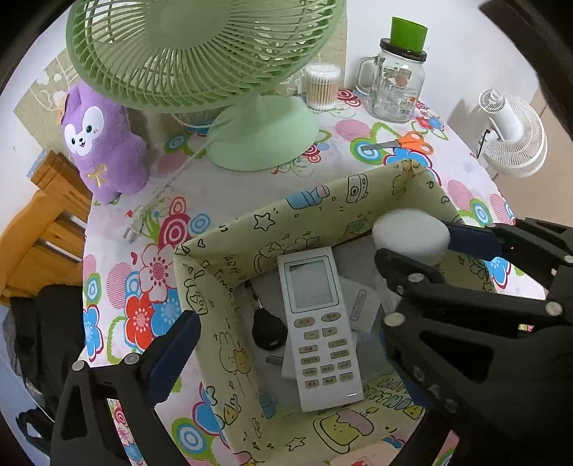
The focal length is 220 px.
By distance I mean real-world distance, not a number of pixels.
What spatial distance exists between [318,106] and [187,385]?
0.43 metres

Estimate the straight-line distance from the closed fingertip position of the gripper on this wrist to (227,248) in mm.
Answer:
55

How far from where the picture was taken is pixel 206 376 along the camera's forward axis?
0.10 metres

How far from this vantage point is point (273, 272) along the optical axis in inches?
8.28

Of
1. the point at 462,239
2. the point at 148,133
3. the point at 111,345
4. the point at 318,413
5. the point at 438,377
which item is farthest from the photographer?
the point at 148,133

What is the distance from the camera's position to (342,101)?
32.7 cm

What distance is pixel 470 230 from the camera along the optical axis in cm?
9.9

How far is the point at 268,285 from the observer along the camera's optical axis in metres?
0.21

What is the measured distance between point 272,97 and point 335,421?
41.8cm

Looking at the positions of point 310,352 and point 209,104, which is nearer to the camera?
point 310,352

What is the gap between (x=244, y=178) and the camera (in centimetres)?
27.0

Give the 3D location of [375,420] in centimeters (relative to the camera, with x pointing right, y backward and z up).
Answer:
(5.2, -9.4, -10.1)

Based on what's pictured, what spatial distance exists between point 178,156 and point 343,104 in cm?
30.1

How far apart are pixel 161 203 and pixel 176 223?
1.97 inches

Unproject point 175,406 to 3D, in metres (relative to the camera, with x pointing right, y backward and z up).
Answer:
(-0.125, -0.173, -0.172)

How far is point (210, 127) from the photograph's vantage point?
0.980ft

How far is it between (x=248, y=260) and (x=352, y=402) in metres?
0.13

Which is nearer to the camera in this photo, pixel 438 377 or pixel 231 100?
pixel 438 377

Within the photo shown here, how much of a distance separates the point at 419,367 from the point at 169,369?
3.69 inches

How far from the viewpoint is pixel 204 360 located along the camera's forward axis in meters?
0.11

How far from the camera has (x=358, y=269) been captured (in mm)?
207

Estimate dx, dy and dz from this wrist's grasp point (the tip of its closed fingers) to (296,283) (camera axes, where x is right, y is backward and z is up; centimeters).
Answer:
(0.6, -3.2, 1.0)

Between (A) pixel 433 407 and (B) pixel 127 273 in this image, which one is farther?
(B) pixel 127 273

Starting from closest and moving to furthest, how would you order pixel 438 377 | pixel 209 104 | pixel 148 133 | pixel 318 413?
pixel 438 377
pixel 318 413
pixel 209 104
pixel 148 133

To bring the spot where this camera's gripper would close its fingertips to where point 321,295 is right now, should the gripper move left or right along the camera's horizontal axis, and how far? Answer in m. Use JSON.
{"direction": "right", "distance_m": 0.024}

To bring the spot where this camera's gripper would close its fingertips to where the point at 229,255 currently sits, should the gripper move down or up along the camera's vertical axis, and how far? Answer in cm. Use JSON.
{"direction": "up", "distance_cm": 3.1}

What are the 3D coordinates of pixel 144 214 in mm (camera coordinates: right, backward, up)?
(-205, -261, 51)
